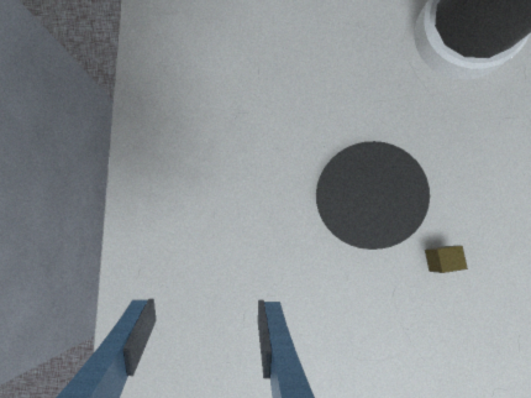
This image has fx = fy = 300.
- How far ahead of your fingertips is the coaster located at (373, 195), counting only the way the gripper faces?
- 19.5 cm
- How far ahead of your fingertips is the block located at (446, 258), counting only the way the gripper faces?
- 15.5 cm
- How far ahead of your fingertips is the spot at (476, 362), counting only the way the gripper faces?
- 13.6 cm
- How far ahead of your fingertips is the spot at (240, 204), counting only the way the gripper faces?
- 20.3 cm
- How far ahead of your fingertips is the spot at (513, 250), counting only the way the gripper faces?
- 17.3 cm
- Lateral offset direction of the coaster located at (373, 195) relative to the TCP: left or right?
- Right
